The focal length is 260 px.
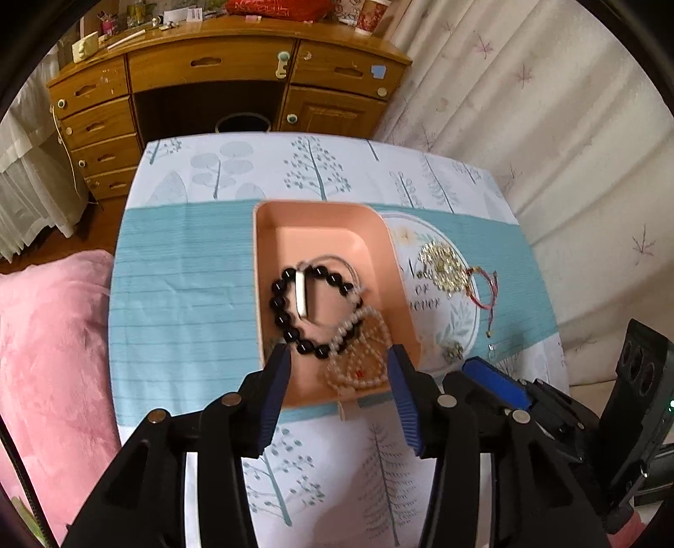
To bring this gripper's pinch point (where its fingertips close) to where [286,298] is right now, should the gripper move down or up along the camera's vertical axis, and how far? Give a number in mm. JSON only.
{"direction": "up", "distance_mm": 23}

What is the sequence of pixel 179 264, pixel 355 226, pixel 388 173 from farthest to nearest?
pixel 388 173
pixel 355 226
pixel 179 264

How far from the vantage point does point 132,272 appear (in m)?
0.202

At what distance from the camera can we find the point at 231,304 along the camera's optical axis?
22.4 centimetres

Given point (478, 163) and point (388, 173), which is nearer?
point (388, 173)

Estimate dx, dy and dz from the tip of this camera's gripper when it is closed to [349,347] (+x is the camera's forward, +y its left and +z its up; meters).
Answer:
(0.104, -0.013, -0.022)

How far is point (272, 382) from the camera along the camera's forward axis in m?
0.089

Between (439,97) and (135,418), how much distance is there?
859mm

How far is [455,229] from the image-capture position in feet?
1.163

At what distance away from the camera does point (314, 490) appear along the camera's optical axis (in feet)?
0.593

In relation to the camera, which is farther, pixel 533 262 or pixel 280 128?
pixel 280 128

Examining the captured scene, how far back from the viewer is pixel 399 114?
2.247 feet

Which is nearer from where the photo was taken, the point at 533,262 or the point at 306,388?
the point at 306,388

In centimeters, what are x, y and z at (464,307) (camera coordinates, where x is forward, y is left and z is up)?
(30.4, -16.6, -2.8)

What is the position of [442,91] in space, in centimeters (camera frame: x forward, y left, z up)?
(50.5, -28.5, 52.1)

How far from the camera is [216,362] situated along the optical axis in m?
0.202

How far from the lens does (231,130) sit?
0.901 m

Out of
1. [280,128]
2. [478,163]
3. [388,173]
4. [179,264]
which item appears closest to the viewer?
[179,264]

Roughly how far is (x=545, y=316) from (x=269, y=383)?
49.5 centimetres

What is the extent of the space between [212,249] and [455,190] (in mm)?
391

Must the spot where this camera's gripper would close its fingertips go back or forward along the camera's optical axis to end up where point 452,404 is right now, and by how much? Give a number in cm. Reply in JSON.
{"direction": "back", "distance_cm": 5.8}

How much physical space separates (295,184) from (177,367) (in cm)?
23.9

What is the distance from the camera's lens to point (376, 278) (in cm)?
27.2

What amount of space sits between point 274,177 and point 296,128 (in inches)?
24.29

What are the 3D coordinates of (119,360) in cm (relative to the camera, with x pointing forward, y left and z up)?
(17.0, 20.0, -6.8)

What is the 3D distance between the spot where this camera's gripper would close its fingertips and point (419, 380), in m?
0.052

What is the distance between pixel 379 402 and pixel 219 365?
0.499ft
